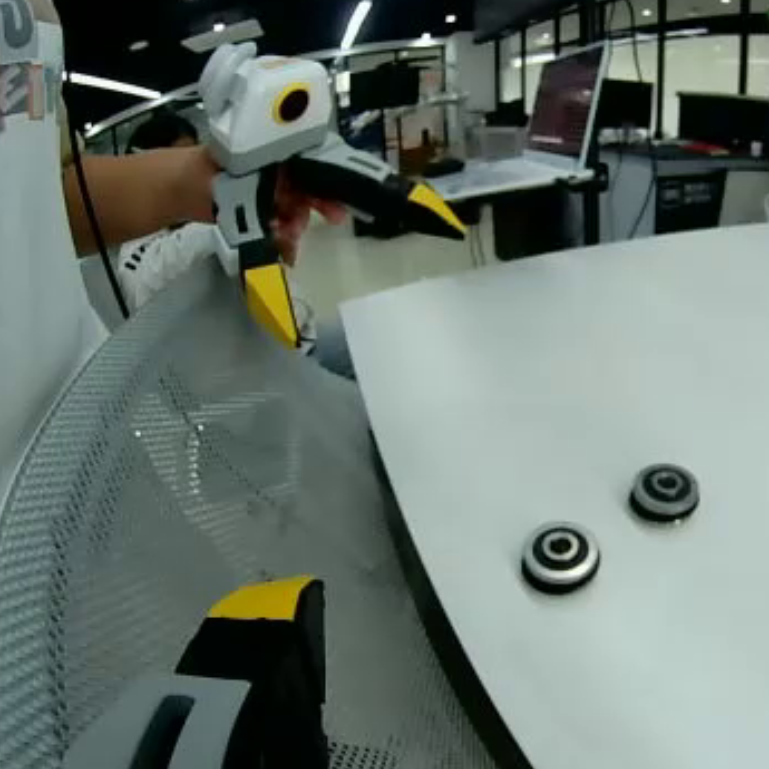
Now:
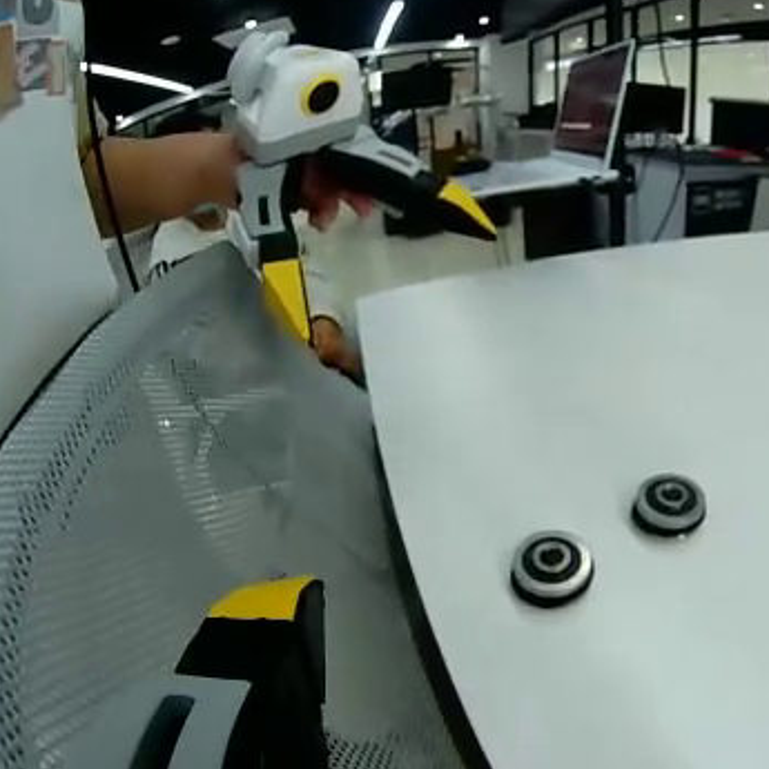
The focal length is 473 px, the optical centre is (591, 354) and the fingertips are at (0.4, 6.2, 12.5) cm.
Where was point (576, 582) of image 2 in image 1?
[584, 569]
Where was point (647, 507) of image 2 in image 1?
[644, 494]
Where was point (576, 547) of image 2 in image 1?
[582, 536]
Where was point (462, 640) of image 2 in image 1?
[478, 628]
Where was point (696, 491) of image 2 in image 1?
[690, 479]
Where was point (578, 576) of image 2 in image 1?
[585, 564]
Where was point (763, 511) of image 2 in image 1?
[753, 497]
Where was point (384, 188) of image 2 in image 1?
[355, 193]
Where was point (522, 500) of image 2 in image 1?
[521, 493]
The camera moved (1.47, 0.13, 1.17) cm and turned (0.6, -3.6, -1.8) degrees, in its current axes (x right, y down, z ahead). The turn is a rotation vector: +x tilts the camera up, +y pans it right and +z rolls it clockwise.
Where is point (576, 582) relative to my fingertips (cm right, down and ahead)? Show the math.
Same point in image 1: (584, 569)
Lens distortion: noticeable, but triangulation still works here
With the camera's turn undone = (584, 569) rotated by (-0.6, 3.6, 1.8) degrees = (607, 575)
Shift in x = 607 − 576 = 31 px
Pixels from centre = 607 − 591 = 16 px
Depth = (focal length × move right − pixels from centre × move ahead) ÷ shift = (473 × 1.47 − 16 × 1.17) ÷ 31 = (695.31 − 18.72) ÷ 31 = 676.59 ÷ 31 = 21.8 cm
Right of the camera ≈ -0.8 cm
Down from the camera ≈ 11.5 cm
From the fingertips = (right, down, depth) − fingertips = (-0.8, 11.5, 21.8) − (0.4, 6.2, 12.5) = (-1.2, 5.3, 9.3) cm
Is that point where the fingertips would close? no
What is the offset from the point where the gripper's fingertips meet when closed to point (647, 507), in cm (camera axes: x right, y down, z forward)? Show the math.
Same point in image 1: (644, 494)
Lens distortion: small
With the camera's turn undone = (644, 494) rotated by (-0.6, 3.6, 1.8) degrees = (670, 503)
Shift in x = 670 − 647 = 23 px
Pixels from centre = 670 − 591 = 79 px
Depth = (focal length × move right − pixels from centre × move ahead) ÷ shift = (473 × 1.47 − 79 × 1.17) ÷ 23 = (695.31 − 92.43) ÷ 23 = 602.88 ÷ 23 = 26.2 cm
Right of the camera ≈ 3.2 cm
Down from the camera ≈ 8.8 cm
From the fingertips = (right, down, depth) − fingertips = (3.2, 8.8, 26.2) − (0.4, 6.2, 12.5) = (2.8, 2.6, 13.7) cm
Is that point where the fingertips would close? no
